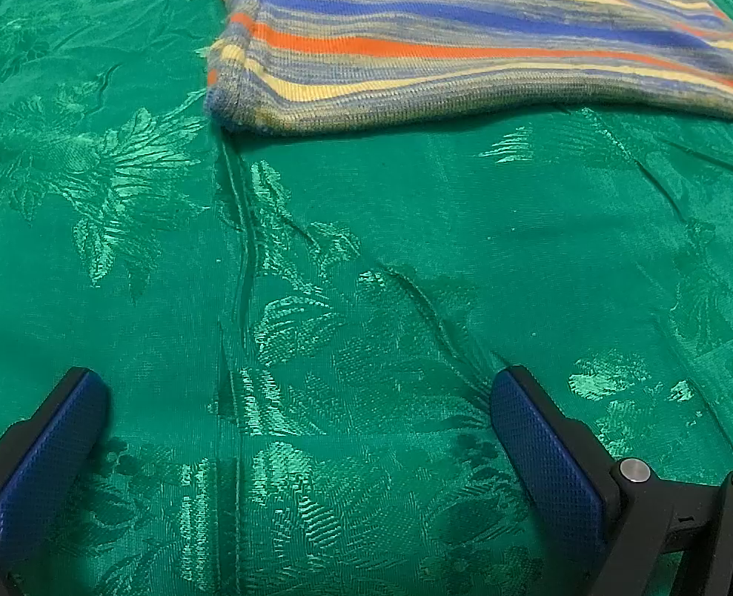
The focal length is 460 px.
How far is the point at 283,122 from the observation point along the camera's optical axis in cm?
13.9

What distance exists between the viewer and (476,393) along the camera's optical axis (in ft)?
0.34

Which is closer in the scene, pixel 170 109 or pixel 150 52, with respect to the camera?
pixel 170 109

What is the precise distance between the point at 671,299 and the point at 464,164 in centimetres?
8.1

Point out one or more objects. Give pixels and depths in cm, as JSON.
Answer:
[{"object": "striped sweater", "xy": [488, 26], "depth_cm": 17.2}]

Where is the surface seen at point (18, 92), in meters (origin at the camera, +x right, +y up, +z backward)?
(-0.167, 0.097, -0.158)

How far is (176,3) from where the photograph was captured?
207 millimetres

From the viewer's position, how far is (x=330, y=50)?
0.15 metres

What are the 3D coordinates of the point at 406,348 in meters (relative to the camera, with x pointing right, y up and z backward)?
(0.010, -0.012, -0.109)

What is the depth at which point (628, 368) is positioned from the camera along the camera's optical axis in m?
0.11

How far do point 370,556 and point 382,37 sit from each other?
0.17m

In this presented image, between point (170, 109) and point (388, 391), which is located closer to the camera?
point (388, 391)

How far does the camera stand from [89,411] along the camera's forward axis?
0.283 ft

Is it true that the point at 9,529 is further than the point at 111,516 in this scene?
No

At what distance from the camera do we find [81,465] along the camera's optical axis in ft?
0.27

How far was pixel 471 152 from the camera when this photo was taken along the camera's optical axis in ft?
0.48

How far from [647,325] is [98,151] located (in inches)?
7.46

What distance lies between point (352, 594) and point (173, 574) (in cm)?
3.7
